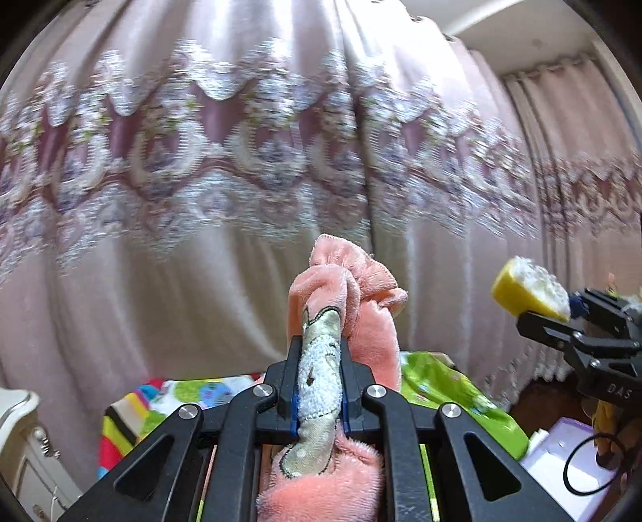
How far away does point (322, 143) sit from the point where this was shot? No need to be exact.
That's 67 centimeters.
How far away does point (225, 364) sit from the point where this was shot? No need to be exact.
That's 66 centimeters.
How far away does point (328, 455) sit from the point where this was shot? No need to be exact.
That's 6 centimeters.
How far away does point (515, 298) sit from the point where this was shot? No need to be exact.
That's 12 centimeters.
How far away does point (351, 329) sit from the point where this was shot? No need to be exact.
That's 13 centimeters.
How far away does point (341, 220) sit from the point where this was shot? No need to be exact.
That's 70 centimeters.
